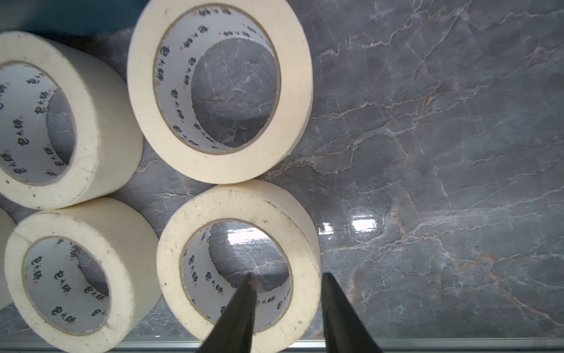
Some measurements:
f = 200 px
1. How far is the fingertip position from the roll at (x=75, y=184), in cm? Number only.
16.4
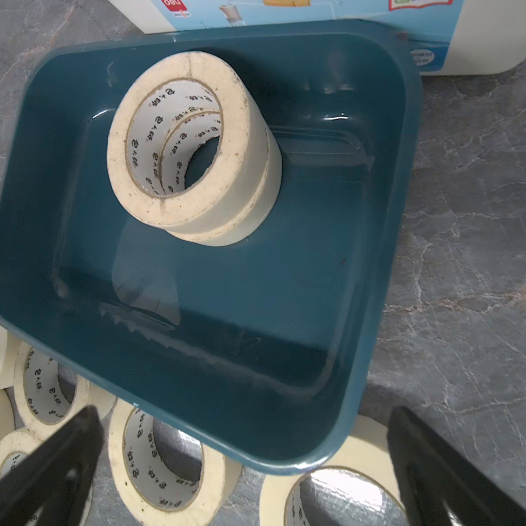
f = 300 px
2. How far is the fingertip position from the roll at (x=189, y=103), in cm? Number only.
20.5
